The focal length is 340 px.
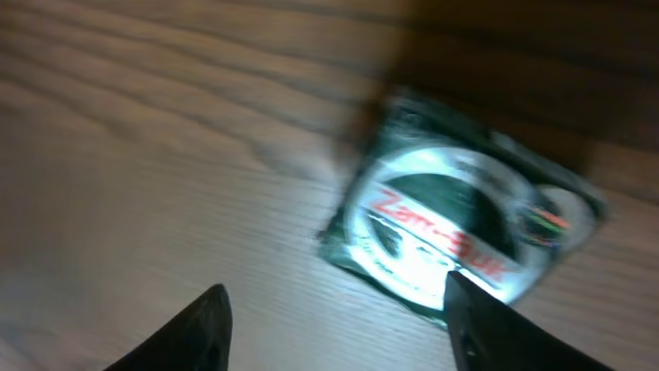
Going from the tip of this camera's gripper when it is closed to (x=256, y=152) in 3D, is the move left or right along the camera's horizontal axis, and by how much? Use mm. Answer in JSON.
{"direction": "left", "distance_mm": 29}

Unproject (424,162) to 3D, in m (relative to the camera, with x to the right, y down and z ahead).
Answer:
(0.027, -0.006, 0.091)

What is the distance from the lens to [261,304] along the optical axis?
0.568ft

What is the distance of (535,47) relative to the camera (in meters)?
0.10

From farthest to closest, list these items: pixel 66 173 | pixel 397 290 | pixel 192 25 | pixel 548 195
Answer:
pixel 66 173 → pixel 192 25 → pixel 397 290 → pixel 548 195

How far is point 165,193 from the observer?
16.7 centimetres

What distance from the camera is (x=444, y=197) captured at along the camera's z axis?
0.09 metres

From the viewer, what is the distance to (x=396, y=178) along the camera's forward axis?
95 millimetres

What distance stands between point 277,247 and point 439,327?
7.9cm

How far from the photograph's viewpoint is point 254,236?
157 mm

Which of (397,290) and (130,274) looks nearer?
(397,290)

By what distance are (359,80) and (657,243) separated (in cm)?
10.8

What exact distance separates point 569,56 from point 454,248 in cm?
6.4

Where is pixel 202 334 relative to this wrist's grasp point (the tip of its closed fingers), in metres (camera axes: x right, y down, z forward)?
(-0.029, 0.000, -0.018)

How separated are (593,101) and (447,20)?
0.159 ft

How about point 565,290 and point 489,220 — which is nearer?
point 489,220

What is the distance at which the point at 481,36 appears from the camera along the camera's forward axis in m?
0.10

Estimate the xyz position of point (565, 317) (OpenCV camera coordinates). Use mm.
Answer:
(88, 49, 122)

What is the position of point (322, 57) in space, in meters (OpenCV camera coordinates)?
(-0.001, -0.045, 0.117)

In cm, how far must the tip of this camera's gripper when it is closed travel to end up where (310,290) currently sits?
6.6

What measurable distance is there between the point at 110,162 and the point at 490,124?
0.581 ft

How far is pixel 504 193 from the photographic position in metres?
0.09

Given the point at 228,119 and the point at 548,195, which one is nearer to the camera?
the point at 548,195

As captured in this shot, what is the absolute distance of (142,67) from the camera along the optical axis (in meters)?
0.14

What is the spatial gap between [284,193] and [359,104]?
0.05 meters

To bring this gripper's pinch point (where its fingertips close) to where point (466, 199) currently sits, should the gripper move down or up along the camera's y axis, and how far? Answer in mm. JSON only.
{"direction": "up", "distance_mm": 31}

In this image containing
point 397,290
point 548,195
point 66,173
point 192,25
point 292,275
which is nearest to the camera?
point 548,195
